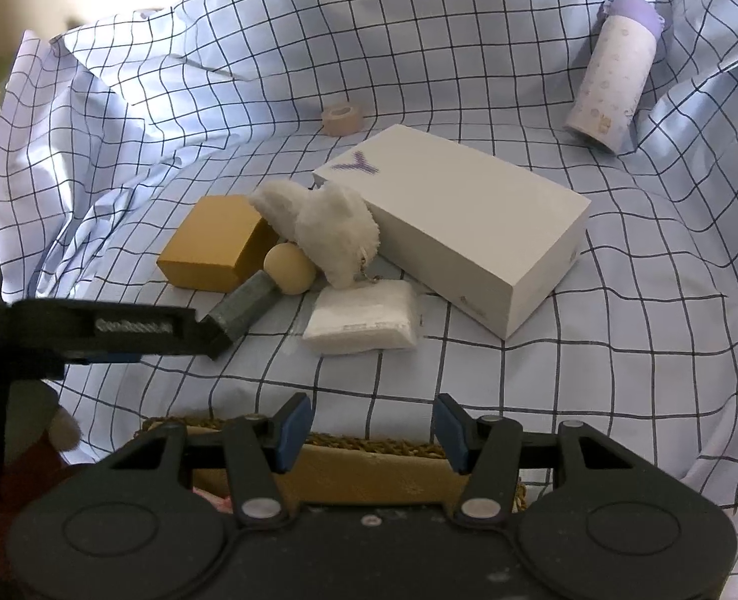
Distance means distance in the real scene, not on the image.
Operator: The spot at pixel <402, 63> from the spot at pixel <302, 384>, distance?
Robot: Around 14.7 in.
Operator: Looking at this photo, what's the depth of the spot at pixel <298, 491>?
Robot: Around 8.0 in.
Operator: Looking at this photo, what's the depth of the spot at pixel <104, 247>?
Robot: Around 14.8 in.
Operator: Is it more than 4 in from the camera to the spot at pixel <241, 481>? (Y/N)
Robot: N.
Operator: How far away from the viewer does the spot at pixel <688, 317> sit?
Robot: Around 7.2 in.
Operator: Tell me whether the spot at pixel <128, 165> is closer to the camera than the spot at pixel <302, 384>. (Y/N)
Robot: N.
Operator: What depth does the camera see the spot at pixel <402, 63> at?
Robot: Around 14.9 in.
